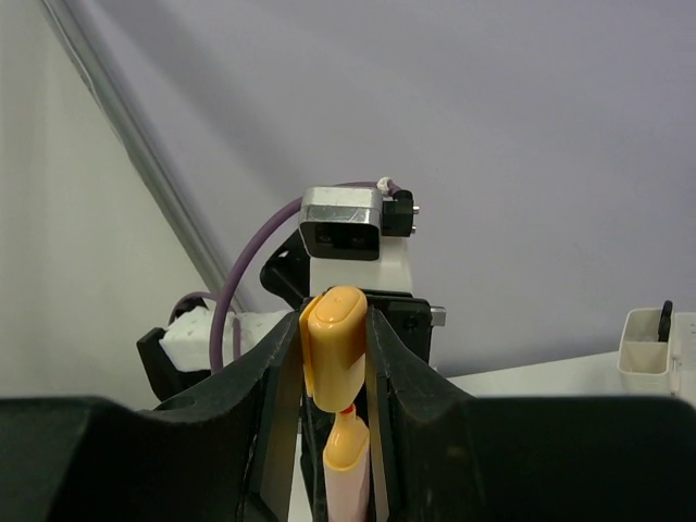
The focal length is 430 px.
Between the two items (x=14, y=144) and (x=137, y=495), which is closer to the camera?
(x=137, y=495)

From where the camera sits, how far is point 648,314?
1.684 feet

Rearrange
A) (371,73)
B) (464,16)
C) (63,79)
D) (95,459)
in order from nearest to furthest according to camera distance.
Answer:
(95,459), (464,16), (371,73), (63,79)

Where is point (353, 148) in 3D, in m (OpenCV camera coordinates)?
(0.005, -0.161, 0.597)

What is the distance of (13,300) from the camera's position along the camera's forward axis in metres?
0.972

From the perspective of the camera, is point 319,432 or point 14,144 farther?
point 14,144

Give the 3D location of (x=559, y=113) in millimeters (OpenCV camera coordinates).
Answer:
(258, -185, 524)

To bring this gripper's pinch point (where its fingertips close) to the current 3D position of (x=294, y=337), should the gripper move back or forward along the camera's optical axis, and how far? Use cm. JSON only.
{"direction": "back", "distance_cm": 3.2}

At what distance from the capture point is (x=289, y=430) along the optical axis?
0.109 meters

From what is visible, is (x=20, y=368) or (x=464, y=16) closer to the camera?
(x=464, y=16)

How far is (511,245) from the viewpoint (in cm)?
61.8

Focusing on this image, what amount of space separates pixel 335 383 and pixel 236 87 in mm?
553

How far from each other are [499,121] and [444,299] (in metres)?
0.280

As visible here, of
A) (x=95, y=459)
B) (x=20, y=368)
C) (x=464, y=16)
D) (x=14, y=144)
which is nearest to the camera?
(x=95, y=459)

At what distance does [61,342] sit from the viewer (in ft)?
3.323

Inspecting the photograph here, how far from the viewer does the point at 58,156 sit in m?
0.764

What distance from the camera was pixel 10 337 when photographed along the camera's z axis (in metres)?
1.038

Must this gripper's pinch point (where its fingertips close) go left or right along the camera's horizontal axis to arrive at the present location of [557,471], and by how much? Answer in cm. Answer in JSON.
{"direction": "right", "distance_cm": 2.0}

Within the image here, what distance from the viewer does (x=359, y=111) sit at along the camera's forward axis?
0.571m

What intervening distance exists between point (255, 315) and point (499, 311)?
405 millimetres

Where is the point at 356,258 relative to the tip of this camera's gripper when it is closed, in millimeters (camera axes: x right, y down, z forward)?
(9, -22, 87)

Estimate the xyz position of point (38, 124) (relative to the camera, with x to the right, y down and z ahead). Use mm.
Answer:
(-544, -244, 741)

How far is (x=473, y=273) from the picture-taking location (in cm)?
65.3

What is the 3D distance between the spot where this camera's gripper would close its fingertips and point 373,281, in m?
0.091

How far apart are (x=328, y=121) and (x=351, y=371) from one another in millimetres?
505

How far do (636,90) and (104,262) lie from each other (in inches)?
36.64

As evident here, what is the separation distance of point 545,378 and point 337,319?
0.629 metres
